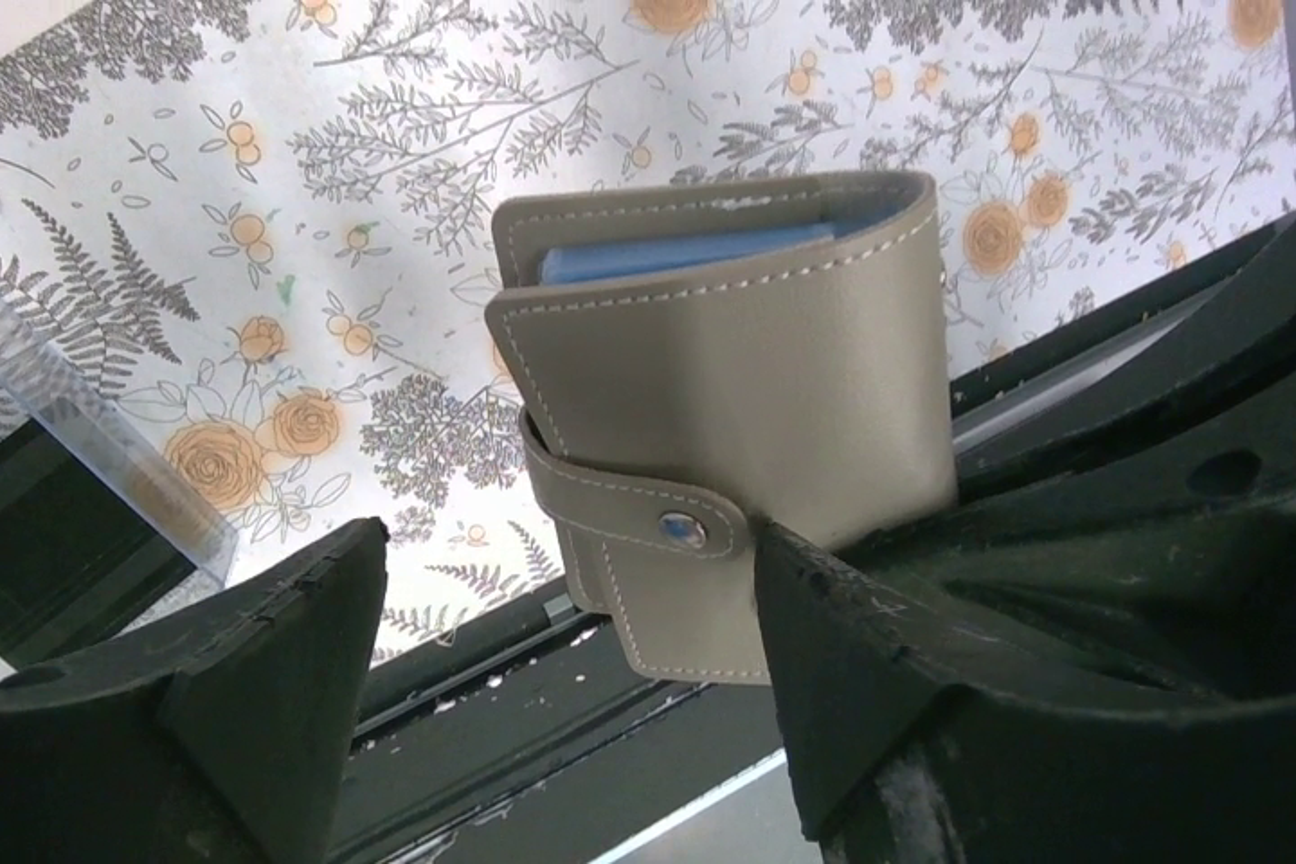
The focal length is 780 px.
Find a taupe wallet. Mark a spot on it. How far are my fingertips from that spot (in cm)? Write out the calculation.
Where the fingertips would meet: at (564, 538), depth ~ 14.9 cm
Taupe wallet: at (733, 382), depth ~ 12.9 cm
Ahead = object depth - fingertip depth = 12.9 - 14.9 = -2.0 cm
Right of the fingertips ~ 2.8 cm
Down from the fingertips ~ -2.8 cm
Total distance = sqrt(ahead**2 + right**2 + down**2) = sqrt((-2.0)**2 + 2.8**2 + (-2.8)**2) = 4.4 cm
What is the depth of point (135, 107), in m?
0.29
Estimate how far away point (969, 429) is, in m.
0.43
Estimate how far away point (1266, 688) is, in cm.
11.7
